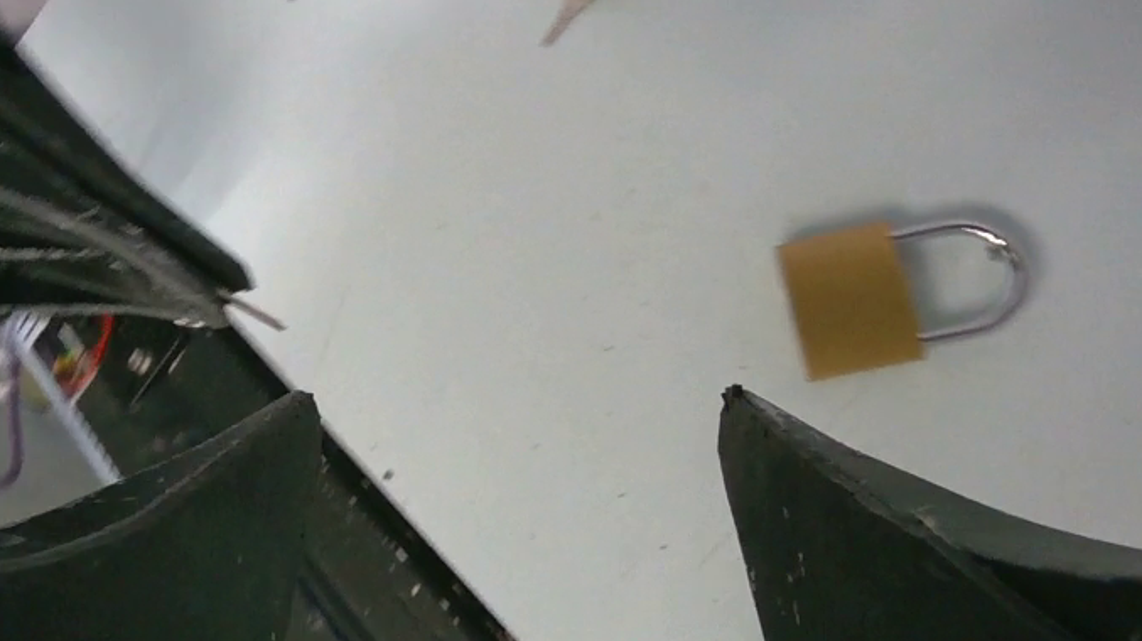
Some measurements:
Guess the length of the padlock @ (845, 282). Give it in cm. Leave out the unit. 10.2
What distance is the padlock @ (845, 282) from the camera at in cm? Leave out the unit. 32.8
